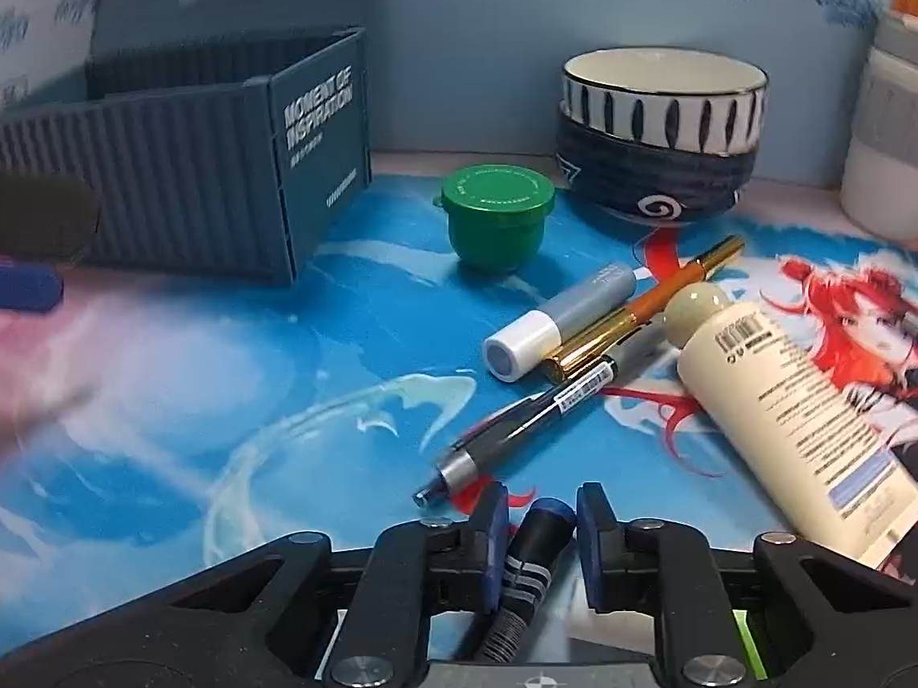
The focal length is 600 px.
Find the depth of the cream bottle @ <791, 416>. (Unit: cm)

17.2

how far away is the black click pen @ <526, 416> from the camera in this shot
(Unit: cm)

18.8

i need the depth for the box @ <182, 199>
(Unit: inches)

8.7

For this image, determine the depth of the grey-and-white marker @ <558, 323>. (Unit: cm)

21.5

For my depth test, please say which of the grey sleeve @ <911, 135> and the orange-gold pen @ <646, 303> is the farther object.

grey sleeve

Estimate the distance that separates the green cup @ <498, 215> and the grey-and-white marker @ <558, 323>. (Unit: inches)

2.0

